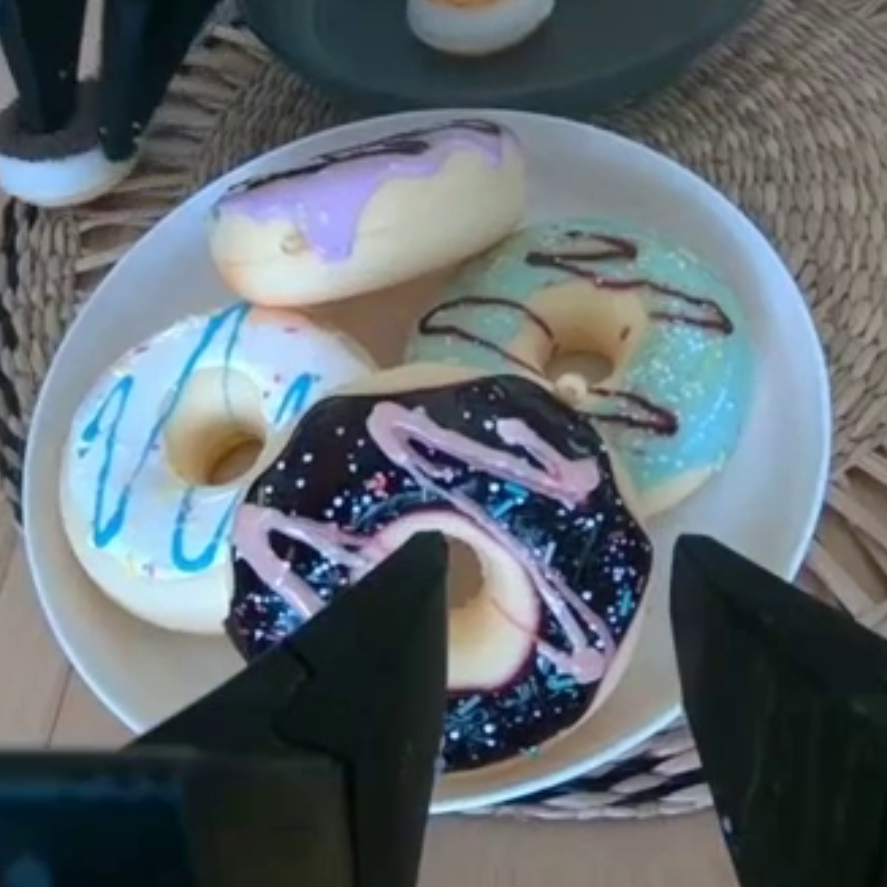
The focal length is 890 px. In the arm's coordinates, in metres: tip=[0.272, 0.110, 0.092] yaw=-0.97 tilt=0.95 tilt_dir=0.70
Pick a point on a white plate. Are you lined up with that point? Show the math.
White plate: pixel (598, 174)
Spot straight below the gripper: (585, 747)
Offset right in the image ≈ 0.014 m
Offset up in the image ≈ 0.157 m
Image right, in the arm's axes = (cos(yaw), sin(yaw)) = (cos(-0.97), sin(-0.97)) = (0.565, -0.825)
Image up, in the arm's axes = (-sin(yaw), cos(yaw)) = (0.825, 0.565)
Move = offset right × image right + offset up × image up = 0.014 × (0.565, -0.825) + 0.157 × (0.825, 0.565) = (0.137, 0.077) m
Goal = tip + move = (0.272, 0.110) + (0.137, 0.077) = (0.409, 0.187) m
Length of the move = √(0.137² + 0.077²) = 0.157 m
Lined up (within 0.02 m)? 0.157 ≥ 0.02, so no
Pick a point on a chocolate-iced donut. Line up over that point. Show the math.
Chocolate-iced donut: pixel (465, 459)
Spot straight below the gripper: (585, 747)
Offset right in the image ≈ -0.016 m
Offset up in the image ≈ 0.037 m
Image right, in the arm's axes = (cos(yaw), sin(yaw)) = (cos(-0.97), sin(-0.97)) = (0.565, -0.825)
Image up, in the arm's axes = (-sin(yaw), cos(yaw)) = (0.825, 0.565)
Move = offset right × image right + offset up × image up = -0.016 × (0.565, -0.825) + 0.037 × (0.825, 0.565) = (0.021, 0.034) m
Goal = tip + move = (0.272, 0.110) + (0.021, 0.034) = (0.293, 0.144) m
Length of the move = √(0.021² + 0.034²) = 0.040 m
Lined up already (within 0.02 m)? 0.040 ≥ 0.02, so no
